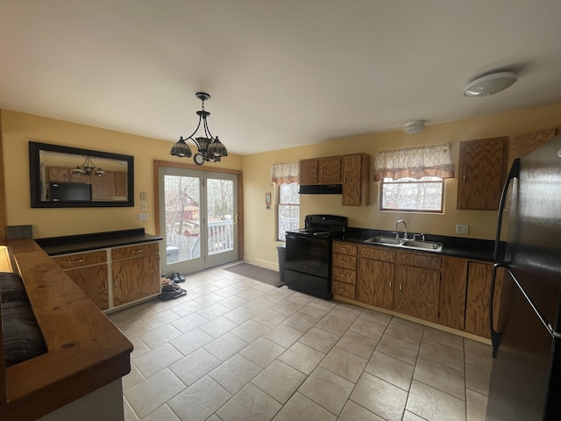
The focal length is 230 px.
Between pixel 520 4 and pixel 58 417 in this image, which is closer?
pixel 58 417

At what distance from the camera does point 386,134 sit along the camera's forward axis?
10.7ft

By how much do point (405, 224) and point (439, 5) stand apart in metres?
2.47

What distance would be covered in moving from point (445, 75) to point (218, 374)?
2.99 m

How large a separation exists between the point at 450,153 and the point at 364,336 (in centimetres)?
236

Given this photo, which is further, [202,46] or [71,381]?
[202,46]

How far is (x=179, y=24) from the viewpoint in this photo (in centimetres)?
129

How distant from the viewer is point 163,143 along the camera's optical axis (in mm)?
3809

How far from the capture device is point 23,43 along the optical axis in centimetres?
143

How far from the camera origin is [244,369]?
6.35 ft

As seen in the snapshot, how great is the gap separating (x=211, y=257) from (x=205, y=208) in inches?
39.5

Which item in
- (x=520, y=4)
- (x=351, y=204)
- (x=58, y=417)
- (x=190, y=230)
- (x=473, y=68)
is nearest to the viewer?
(x=58, y=417)

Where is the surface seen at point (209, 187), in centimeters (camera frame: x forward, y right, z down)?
(453, -139, -46)

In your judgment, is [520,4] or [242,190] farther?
[242,190]

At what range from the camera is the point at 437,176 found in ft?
9.41

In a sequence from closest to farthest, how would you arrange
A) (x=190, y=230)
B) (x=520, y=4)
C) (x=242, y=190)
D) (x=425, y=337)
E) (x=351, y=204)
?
(x=520, y=4) < (x=425, y=337) < (x=351, y=204) < (x=190, y=230) < (x=242, y=190)

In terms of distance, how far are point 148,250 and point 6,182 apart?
5.24 feet

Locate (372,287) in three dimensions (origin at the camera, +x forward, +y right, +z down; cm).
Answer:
(296, 118, 99)

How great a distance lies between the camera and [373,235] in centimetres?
337

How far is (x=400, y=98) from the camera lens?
2.20 meters

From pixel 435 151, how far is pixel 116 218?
4.41 metres

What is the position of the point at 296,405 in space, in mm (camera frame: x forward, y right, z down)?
(1624, 115, 1379)

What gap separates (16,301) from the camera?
3.66ft
